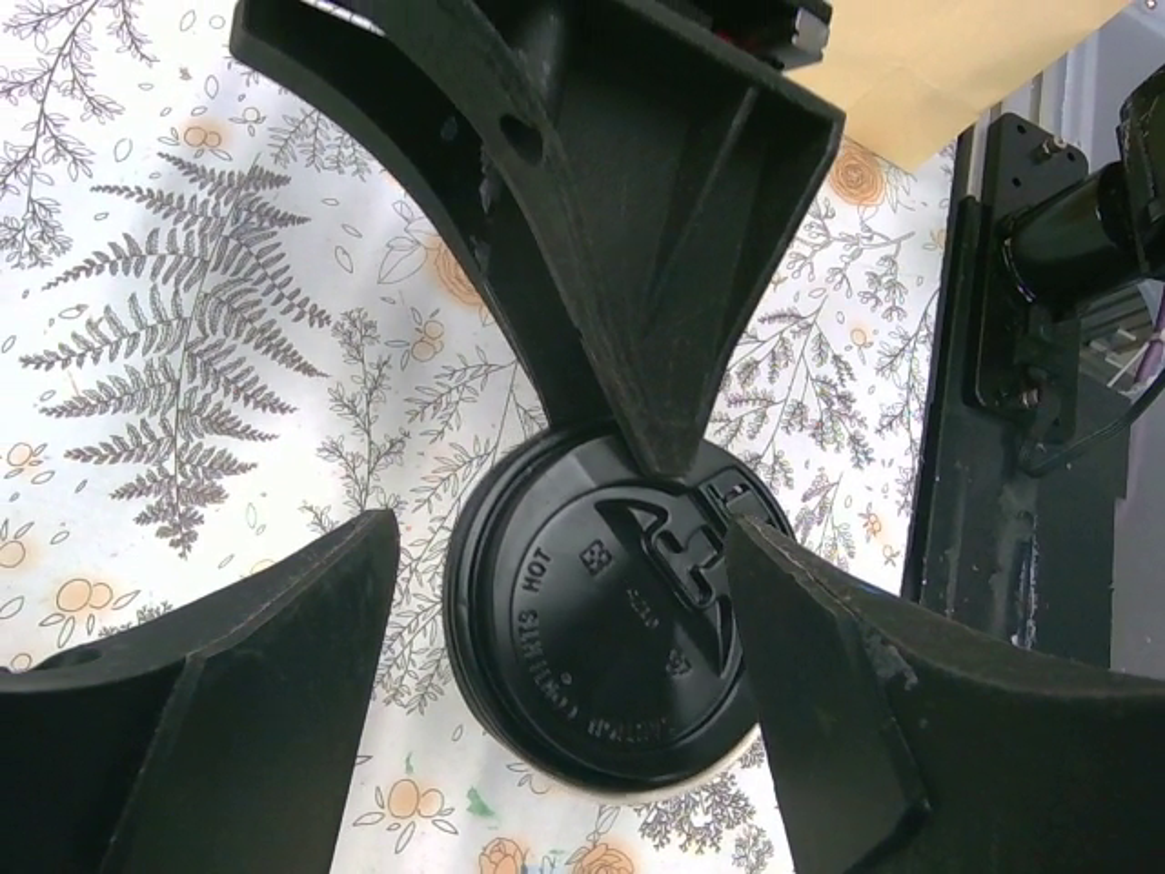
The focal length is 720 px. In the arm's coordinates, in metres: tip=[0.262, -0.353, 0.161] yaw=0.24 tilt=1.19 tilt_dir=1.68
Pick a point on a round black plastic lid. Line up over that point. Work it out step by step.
Round black plastic lid: at (592, 629)
Where the gripper would land: (550, 535)
Gap right in the image ≈ 0.010 m
Gap up in the image ≈ -0.019 m
Image right, in the arm's axes = (cos(yaw), sin(yaw)) = (cos(0.24), sin(0.24)) = (0.971, 0.238)
Image up, in the arm's axes = (-sin(yaw), cos(yaw)) = (-0.238, 0.971)
Move = gap right × image right + gap up × image up = 0.010 × (0.971, 0.238) + (-0.019) × (-0.238, 0.971) = (0.014, -0.016) m
Goal = tip + move = (0.262, -0.353) + (0.014, -0.016) = (0.276, -0.369) m
Distance to move = √(0.014² + (-0.016)²) = 0.021 m
Lined up already (within 0.02 m)? 0.021 ≥ 0.02, so no
